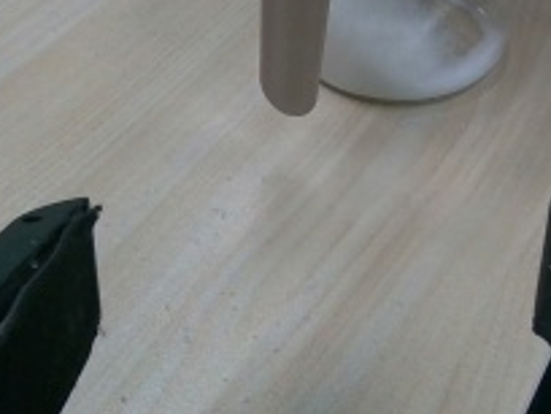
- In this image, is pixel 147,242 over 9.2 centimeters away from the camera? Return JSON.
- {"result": true}
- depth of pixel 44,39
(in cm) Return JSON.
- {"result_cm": 21.5}
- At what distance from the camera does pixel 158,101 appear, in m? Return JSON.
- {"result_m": 0.197}
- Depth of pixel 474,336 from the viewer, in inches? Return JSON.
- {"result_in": 5.9}
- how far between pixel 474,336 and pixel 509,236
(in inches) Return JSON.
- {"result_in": 1.3}
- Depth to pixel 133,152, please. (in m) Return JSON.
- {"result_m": 0.184}
